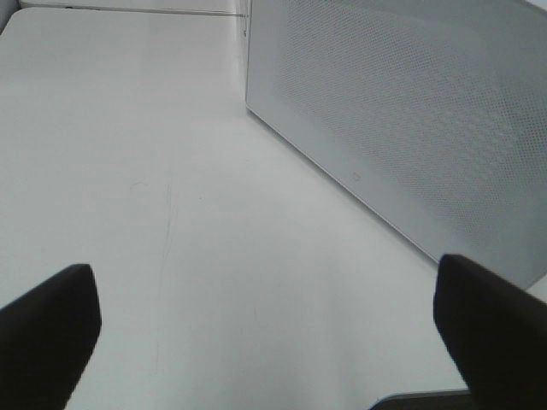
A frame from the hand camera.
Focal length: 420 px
How do the surface at column 512, row 51 and the surface at column 209, row 348 compare, which is closer to the camera? the surface at column 512, row 51
Give the depth of the surface at column 337, row 274 relative to the camera. Give it in inches. 16.0 inches
From this vantage point, how far off is the surface at column 61, row 338? Give it in inches. 4.0 inches
